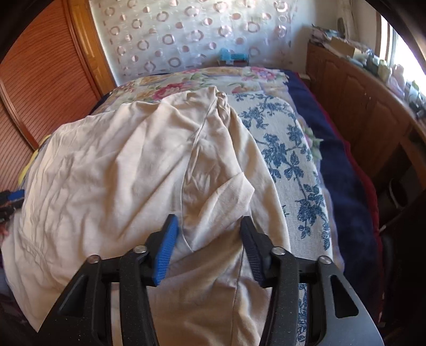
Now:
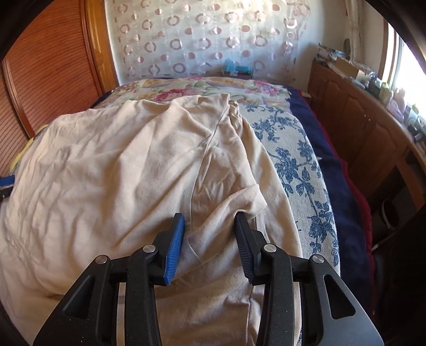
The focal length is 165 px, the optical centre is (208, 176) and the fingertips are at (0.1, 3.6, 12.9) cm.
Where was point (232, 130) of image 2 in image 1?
[220, 122]
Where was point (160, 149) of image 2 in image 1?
[152, 147]
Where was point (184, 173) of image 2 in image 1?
[175, 168]
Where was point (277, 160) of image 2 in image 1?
[265, 146]
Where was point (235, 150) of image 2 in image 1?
[221, 141]
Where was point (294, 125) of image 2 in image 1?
[284, 109]
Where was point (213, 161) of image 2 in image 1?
[200, 153]
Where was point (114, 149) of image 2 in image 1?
[112, 151]
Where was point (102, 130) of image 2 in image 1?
[101, 135]
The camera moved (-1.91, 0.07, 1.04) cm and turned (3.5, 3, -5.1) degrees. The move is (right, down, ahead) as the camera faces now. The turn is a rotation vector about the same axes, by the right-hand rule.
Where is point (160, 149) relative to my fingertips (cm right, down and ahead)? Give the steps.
In image 1: (152, 147)
Lens distortion: too large to triangulate
Estimated depth ≈ 15.3 cm
Right of the camera ≈ -4.7 cm
Down from the camera ≈ -2.6 cm
From the fingertips = (right, down, depth) - fingertips = (-4.7, -2.6, 15.3) - (0.1, 3.6, 12.9) = (-4.8, -6.2, 2.4) cm
Would the fingertips close on that exact spot? no
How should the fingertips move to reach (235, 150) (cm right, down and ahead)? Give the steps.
In image 1: (221, 141)
Lens distortion: small
Corrected for the turn = (221, 141) rotated by (-3.5, -3, 5.1) degrees = (215, 152)
Disparity in x = 215 - 235 = -20 px
Pixels from centre = 215 - 208 = 7 px
Depth = (focal length · move right - pixels from centre · move ahead) / disparity = (165 · (-1.91) - 7 · 1.04) / (-20) = (-315.15 - 7.28) / (-20) = -322.43 / (-20) = 16.1 cm
Right of the camera = (x - centre x) · depth / focal length = (235 - 208) · 16.1 / 165 = 2.6 cm
Down from the camera = (y - centre y) · depth / focal length = (150 - 176) · 16.1 / 165 = -2.5 cm
From the fingertips = (right, down, depth) - fingertips = (2.6, -2.5, 16.1) - (0.1, 3.6, 12.9) = (2.5, -6.1, 3.2) cm
Would the fingertips close on that exact spot? no
